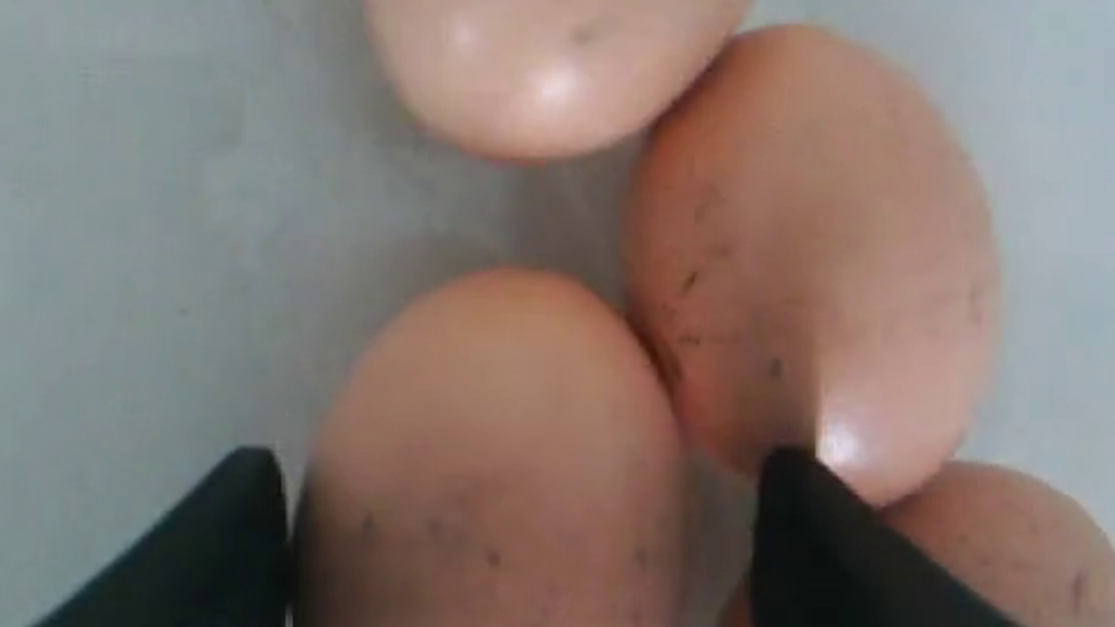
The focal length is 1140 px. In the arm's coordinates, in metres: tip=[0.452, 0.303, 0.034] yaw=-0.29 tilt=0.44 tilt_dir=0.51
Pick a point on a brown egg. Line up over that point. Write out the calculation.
Brown egg: at (491, 544)
Where the gripper would land: (537, 526)
Offset right in the picture ≈ -0.010 m
Offset up in the picture ≈ 0.004 m
Picture right, in the arm's axes = (cos(yaw), sin(yaw)) = (cos(-0.29), sin(-0.29)) = (0.958, -0.286)
Picture up, in the arm's axes = (-sin(yaw), cos(yaw)) = (0.286, 0.958)
Move = offset right × picture right + offset up × picture up = -0.010 × (0.958, -0.286) + 0.004 × (0.286, 0.958) = (-0.008, 0.007) m
Goal = tip + move = (0.452, 0.303) + (-0.008, 0.007) = (0.444, 0.310) m
Distance to move = √((-0.008)² + 0.007²) = 0.011 m
Lined up before moving (within 0.02 m)? 0.011 < 0.02, so yes
